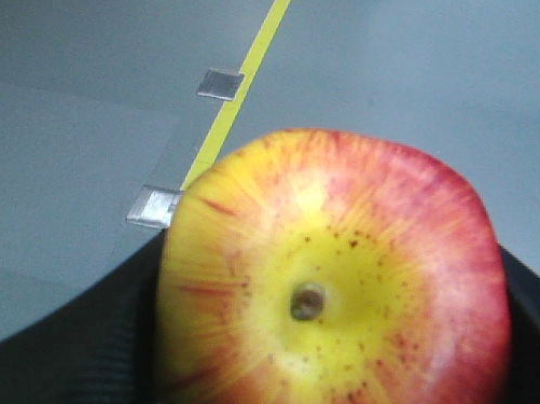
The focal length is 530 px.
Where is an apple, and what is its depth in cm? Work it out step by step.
Pixel: (332, 280)
Edges: (161, 270), (502, 270)
Apparent span = 502 − 161 = 341 px
Actual span ≈ 6.3 cm
Distance = focal length × actual span / apparent span = 530 × 6.3 / 341 = 9.8 cm
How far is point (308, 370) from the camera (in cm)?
9.2
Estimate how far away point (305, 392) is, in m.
0.090
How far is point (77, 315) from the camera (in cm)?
8.5
